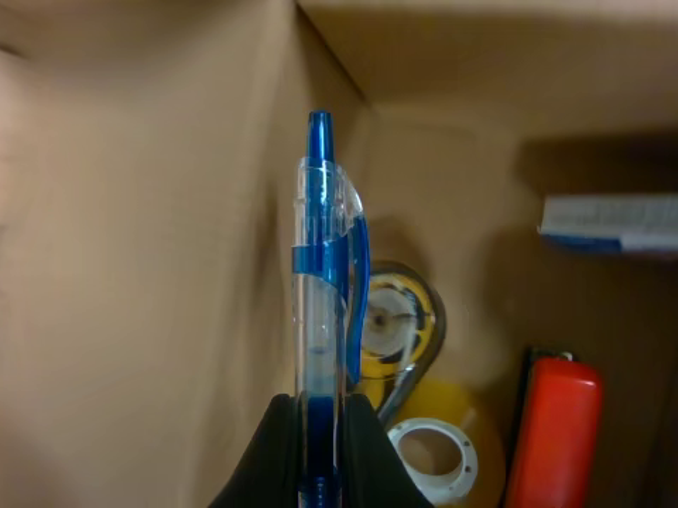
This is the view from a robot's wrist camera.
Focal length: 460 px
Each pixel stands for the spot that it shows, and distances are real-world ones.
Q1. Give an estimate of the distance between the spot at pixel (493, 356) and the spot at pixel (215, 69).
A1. Around 14.7cm, point to point.

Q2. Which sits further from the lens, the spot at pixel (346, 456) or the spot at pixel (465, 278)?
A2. The spot at pixel (465, 278), it's more distant.

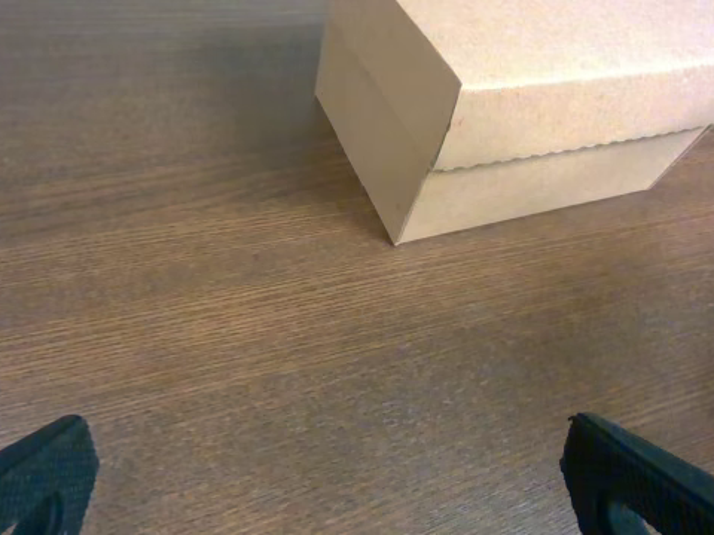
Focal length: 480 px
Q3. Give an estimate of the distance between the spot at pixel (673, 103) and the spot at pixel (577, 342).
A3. Around 12.5cm, point to point.

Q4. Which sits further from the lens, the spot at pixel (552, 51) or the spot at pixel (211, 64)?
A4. The spot at pixel (211, 64), it's more distant.

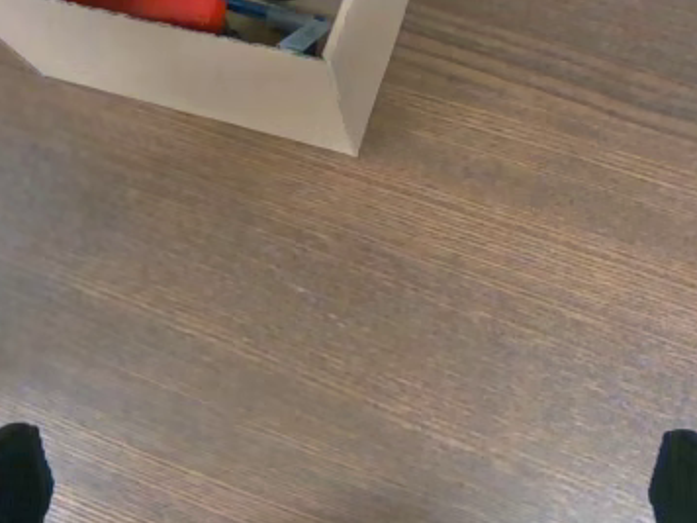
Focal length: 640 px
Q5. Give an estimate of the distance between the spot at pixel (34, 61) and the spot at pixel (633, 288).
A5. Around 33.1cm, point to point.

